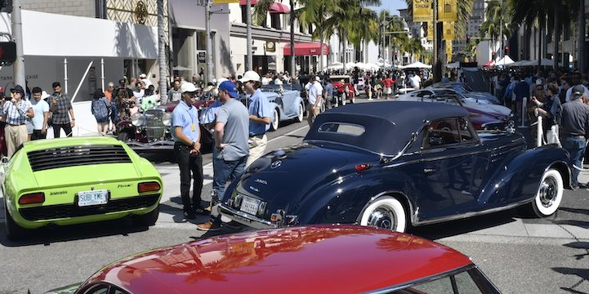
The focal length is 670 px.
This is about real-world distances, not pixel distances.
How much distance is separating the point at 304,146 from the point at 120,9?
2761cm

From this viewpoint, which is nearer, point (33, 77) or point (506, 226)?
point (506, 226)

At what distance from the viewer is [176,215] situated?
959 centimetres

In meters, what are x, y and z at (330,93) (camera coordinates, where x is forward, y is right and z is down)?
(27.66, 1.50, -2.23)

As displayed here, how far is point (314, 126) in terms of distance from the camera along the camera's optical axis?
8.55m

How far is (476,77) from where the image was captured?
3870cm

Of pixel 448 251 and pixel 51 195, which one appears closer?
pixel 448 251

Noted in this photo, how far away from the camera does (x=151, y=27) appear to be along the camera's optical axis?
33.6m

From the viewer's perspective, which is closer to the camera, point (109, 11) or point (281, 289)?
point (281, 289)

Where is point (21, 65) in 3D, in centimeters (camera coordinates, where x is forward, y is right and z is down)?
(1474, -593, -178)

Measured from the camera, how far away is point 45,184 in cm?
768

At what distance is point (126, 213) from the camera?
8.13 meters

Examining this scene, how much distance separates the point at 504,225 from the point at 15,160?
6.20 meters

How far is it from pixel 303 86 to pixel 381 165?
2071 centimetres

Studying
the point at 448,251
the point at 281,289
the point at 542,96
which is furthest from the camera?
the point at 542,96

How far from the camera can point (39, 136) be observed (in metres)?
14.1

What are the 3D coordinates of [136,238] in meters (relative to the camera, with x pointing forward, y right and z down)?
(8.24, -1.92, 1.11)

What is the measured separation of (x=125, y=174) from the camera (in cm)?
809

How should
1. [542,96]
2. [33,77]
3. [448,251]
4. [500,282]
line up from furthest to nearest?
[33,77]
[542,96]
[500,282]
[448,251]

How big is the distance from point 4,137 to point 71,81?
13.7m

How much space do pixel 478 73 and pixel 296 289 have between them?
126 ft

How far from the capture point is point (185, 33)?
41.4m

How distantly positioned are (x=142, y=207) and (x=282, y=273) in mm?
5771
